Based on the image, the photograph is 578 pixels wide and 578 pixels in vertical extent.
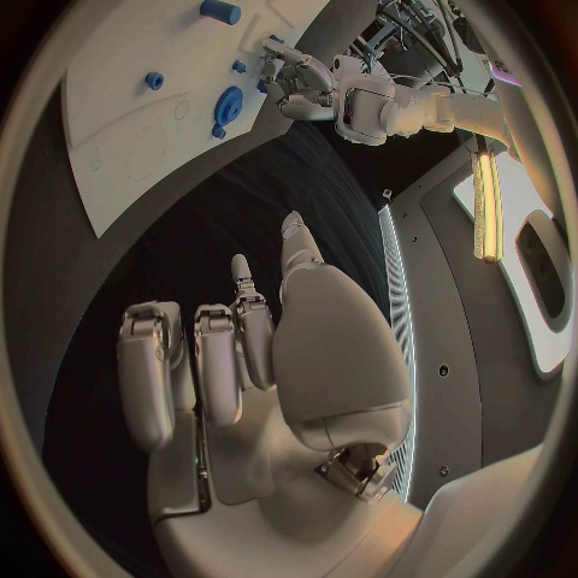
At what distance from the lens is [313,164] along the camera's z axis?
4.665 feet

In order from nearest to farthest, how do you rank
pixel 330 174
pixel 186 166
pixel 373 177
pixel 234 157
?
pixel 186 166
pixel 234 157
pixel 330 174
pixel 373 177

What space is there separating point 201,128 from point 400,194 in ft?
9.575

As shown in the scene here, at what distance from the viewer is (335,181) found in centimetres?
161.6

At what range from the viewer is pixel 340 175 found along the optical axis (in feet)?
5.851

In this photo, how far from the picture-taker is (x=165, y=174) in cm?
18.8

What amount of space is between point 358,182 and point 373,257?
4.078 ft

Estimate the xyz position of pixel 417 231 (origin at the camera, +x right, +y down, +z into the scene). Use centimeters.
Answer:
(162.4, -55.7, 153.4)

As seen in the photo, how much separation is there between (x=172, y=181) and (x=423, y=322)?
1.748m

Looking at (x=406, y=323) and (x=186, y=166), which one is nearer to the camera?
(x=186, y=166)

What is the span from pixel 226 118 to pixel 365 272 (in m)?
1.451

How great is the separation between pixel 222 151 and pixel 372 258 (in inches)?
65.62

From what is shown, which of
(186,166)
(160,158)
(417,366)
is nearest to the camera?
(160,158)

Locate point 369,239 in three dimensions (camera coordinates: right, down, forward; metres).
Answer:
(0.975, -0.457, 1.674)

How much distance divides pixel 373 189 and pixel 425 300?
5.651 ft

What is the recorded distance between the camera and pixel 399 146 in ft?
5.455

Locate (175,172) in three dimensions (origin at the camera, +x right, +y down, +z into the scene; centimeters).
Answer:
(-19.4, -16.6, 22.3)

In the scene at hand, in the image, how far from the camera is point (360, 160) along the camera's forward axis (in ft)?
6.609

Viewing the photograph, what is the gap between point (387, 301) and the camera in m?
1.498

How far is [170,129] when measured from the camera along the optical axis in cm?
14.1

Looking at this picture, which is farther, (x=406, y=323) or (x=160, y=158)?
(x=406, y=323)

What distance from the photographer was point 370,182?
7.093 ft

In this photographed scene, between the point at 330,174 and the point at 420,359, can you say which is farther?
the point at 330,174
